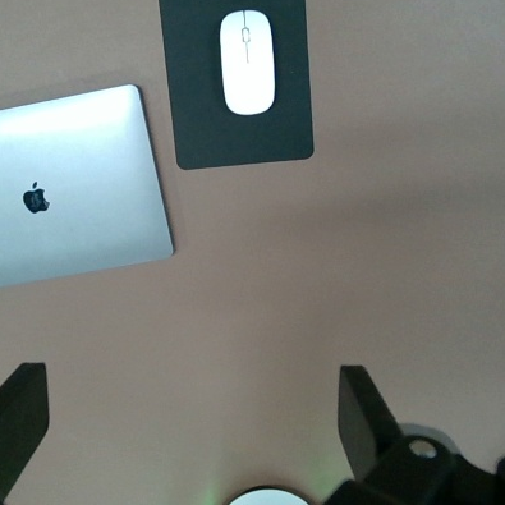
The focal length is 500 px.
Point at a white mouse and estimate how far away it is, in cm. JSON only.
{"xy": [247, 45], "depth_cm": 54.9}
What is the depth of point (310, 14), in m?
0.562
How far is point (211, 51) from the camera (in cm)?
57.0
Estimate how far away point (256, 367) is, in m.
0.655
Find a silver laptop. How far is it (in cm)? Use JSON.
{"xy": [42, 191], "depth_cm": 59.6}
